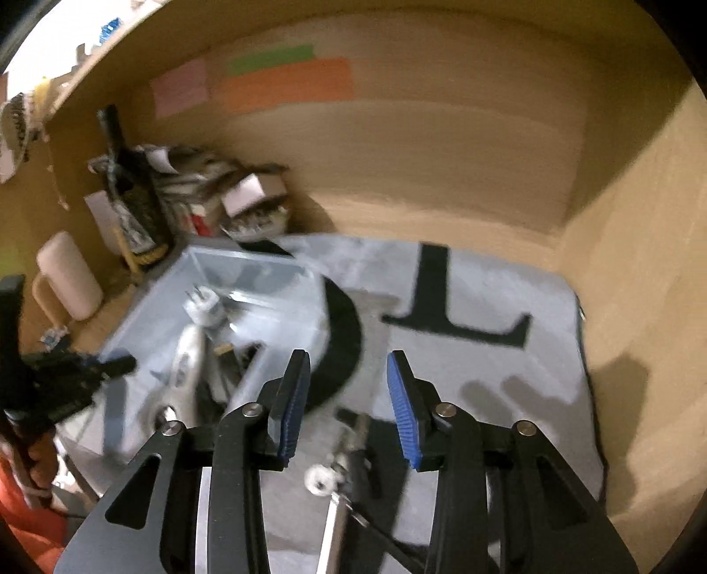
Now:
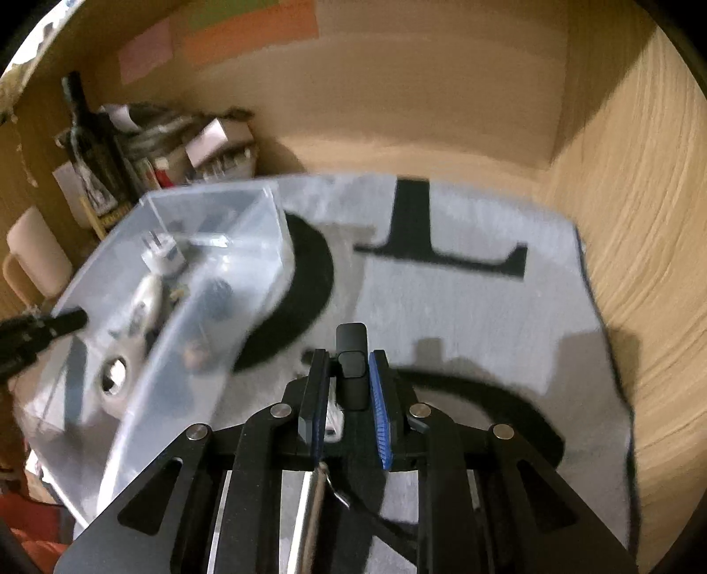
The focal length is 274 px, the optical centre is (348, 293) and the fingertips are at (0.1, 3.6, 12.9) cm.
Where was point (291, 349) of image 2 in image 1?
[327, 407]
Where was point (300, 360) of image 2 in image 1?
[334, 417]
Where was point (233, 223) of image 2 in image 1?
[272, 285]
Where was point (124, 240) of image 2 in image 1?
[169, 291]
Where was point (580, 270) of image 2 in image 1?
[576, 338]
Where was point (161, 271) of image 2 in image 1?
[203, 323]
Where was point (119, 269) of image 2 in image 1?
[161, 316]
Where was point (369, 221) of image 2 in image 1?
[394, 291]
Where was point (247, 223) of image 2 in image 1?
[285, 286]
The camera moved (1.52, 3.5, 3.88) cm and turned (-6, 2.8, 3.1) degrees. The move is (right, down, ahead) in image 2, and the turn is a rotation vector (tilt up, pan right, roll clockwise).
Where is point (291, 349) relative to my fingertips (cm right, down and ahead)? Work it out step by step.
In image 1: (327, 407)
Lens distortion: small
Corrected for the turn = (327, 407) rotated by (6, -2.8, -3.1) degrees = (320, 376)
Parallax in x = 320 − 291 = 29 px
Pixels from centre = 320 − 348 = -28 px
Depth = (focal length × move right − pixels from centre × move ahead) ÷ parallax = (274 × 1.52 − (-28) × 3.88) ÷ 29 = (416.48 − (-108.64)) ÷ 29 = 525.12 ÷ 29 = 18.1 cm
Right of the camera = (x − centre x) × depth ÷ focal length = (291 − 348) × 18.1 ÷ 274 = -3.8 cm
Down from the camera = (y − centre y) × depth ÷ focal length = (349 − 293) × 18.1 ÷ 274 = 3.7 cm
Offset = (right, down, depth) − fingertips = (-3.8, 3.7, 18.1) − (0.1, 3.6, 12.9) = (-3.9, 0.1, 5.2) cm
Is that point where the fingertips would close? no
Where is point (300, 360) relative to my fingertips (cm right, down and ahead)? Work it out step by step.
In image 1: (334, 417)
Lens distortion: small
Corrected for the turn = (334, 417) rotated by (6, -2.8, -3.1) degrees = (327, 385)
Parallax in x = 327 − 300 = 27 px
Pixels from centre = 327 − 348 = -21 px
Depth = (focal length × move right − pixels from centre × move ahead) ÷ parallax = (274 × 1.52 − (-21) × 3.88) ÷ 27 = (416.48 − (-81.48)) ÷ 27 = 497.96 ÷ 27 = 18.4 cm
Right of the camera = (x − centre x) × depth ÷ focal length = (300 − 348) × 18.4 ÷ 274 = -3.2 cm
Down from the camera = (y − centre y) × depth ÷ focal length = (360 − 293) × 18.4 ÷ 274 = 4.5 cm
Offset = (right, down, depth) − fingertips = (-3.2, 4.5, 18.4) − (0.1, 3.6, 12.9) = (-3.3, 0.9, 5.5) cm
Is that point where the fingertips would close? no
